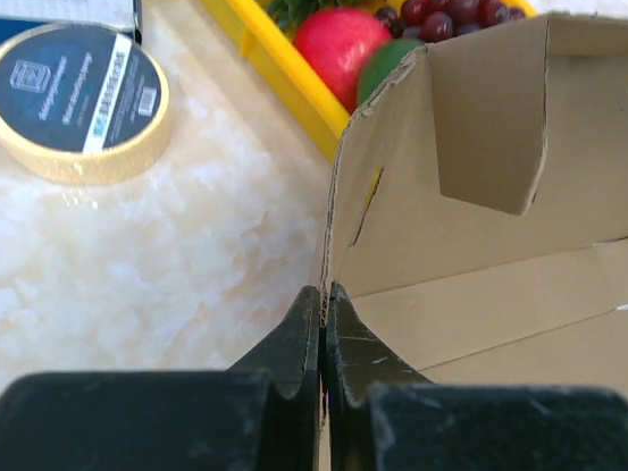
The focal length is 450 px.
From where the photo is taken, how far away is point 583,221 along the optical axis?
327 millimetres

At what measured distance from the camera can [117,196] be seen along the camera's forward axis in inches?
11.67

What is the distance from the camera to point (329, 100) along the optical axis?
0.293 m

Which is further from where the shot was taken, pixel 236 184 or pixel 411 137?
pixel 236 184

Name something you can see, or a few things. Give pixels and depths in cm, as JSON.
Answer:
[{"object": "yellow fruit tray", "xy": [260, 45], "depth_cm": 33.0}, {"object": "tape roll", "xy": [73, 101], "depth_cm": 27.1}]

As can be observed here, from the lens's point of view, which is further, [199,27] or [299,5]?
[199,27]

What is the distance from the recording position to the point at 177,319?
0.913 ft

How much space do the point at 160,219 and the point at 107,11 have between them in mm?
149

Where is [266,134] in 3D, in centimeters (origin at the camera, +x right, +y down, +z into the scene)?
(-3.7, -7.8, 34.5)

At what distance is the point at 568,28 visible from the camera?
0.131m

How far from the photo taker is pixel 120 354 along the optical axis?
263 mm

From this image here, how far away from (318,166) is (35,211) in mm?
195

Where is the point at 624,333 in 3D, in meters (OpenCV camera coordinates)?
(0.258, 0.081, 0.361)

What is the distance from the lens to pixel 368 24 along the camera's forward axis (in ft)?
1.004

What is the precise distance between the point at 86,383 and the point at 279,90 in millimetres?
339

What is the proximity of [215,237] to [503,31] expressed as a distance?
22.1 cm

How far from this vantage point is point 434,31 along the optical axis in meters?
0.286

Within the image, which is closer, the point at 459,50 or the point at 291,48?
the point at 459,50
